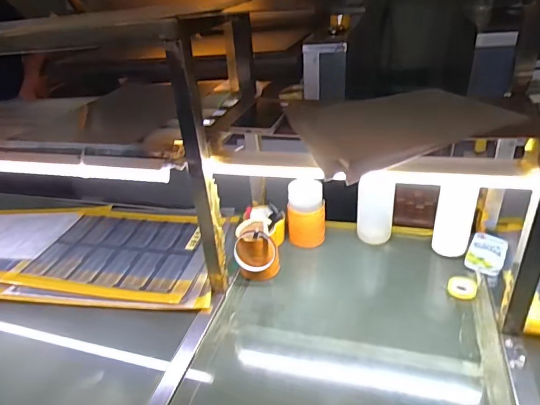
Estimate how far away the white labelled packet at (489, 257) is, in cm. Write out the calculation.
Edge pixels: (490, 234), (478, 274)
Actual size ≈ 8.3 cm
Apparent size = √((490 − 478)² + (274 − 234)²) = 42 px
Focal length ≈ 410 px
Depth = focal length × actual size / apparent size = 410 × 8.3 / 42 = 81.0 cm
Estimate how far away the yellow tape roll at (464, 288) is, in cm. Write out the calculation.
Edge pixels: (446, 288), (478, 288)
Actual size ≈ 5.8 cm
Apparent size = 478 − 446 = 32 px
Depth = focal length × actual size / apparent size = 410 × 5.8 / 32 = 74.3 cm
